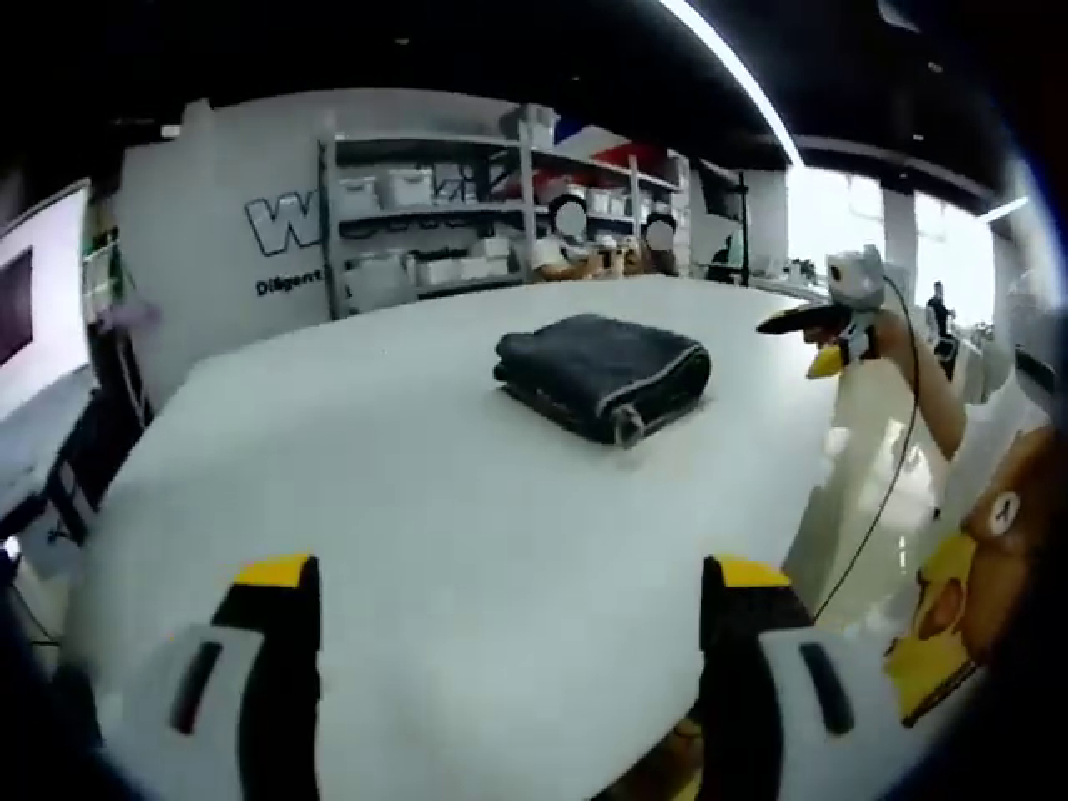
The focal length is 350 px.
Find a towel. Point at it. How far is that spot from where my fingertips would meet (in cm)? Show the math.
Where the fingertips would meet: at (522, 537), depth ≈ 12.4 cm
Towel: at (613, 379), depth ≈ 29.8 cm
Ahead = object depth - fingertip depth = 29.8 - 12.4 = 17.4 cm
Right of the fingertips ≈ 7.5 cm
Down from the fingertips ≈ -7.0 cm
Total distance = √(ahead² + right² + down²) = √(17.4² + 7.5² + (-7.0)²) = 20.2 cm
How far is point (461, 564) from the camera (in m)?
0.182
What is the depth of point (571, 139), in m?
3.334
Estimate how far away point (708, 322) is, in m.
0.730
